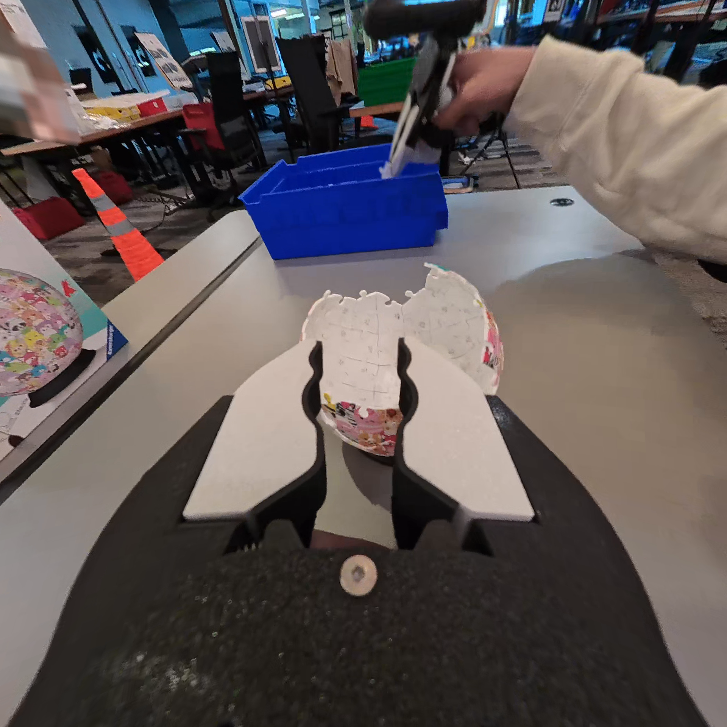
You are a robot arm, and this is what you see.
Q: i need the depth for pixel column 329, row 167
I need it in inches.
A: 22.5 in
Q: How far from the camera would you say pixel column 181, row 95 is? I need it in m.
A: 2.800 m
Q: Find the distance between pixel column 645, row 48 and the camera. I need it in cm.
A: 257.9 cm
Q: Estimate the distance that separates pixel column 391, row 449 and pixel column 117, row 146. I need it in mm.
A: 5897 mm
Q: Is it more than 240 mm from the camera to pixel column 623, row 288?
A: Yes
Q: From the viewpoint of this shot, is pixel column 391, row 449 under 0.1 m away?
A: No
